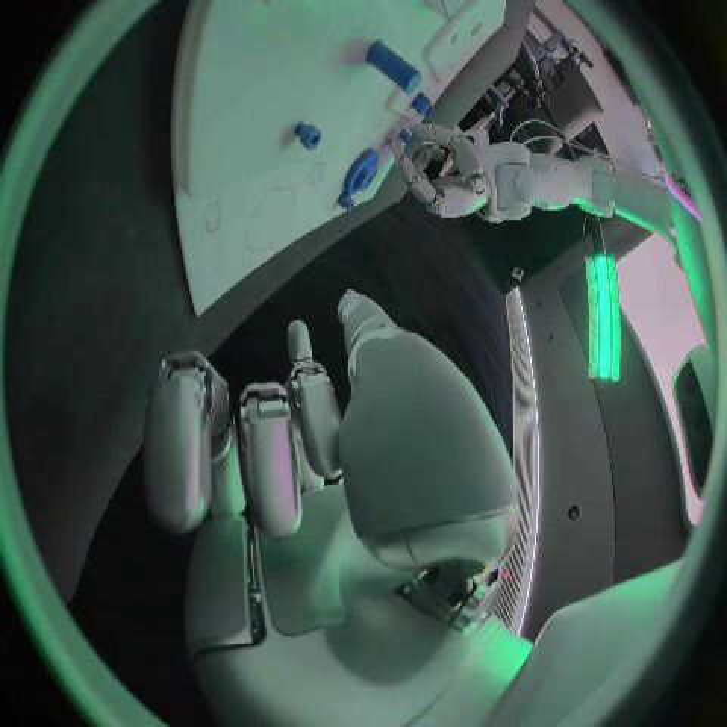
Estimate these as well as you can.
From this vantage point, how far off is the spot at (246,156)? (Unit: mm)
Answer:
91 mm
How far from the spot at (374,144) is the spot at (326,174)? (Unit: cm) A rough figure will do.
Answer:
9 cm
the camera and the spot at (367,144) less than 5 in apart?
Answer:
no
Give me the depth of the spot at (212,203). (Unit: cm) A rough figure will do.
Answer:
9 cm
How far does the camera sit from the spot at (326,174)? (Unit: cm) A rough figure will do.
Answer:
19 cm
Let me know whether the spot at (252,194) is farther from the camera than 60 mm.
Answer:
yes
